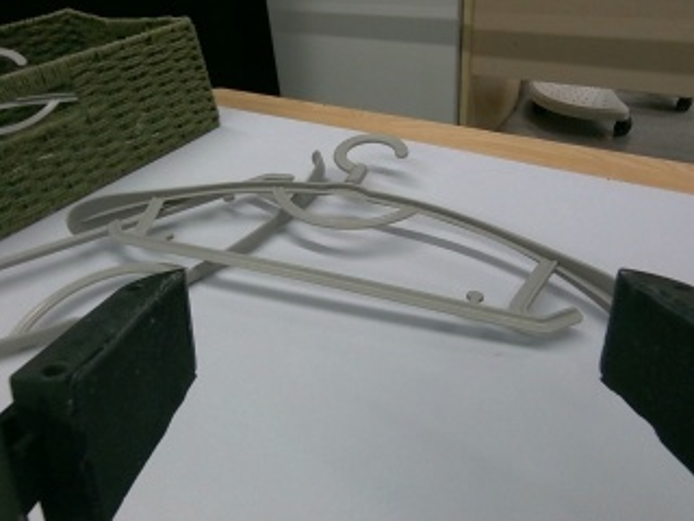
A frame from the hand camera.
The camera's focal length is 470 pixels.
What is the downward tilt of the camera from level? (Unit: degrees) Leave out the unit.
38

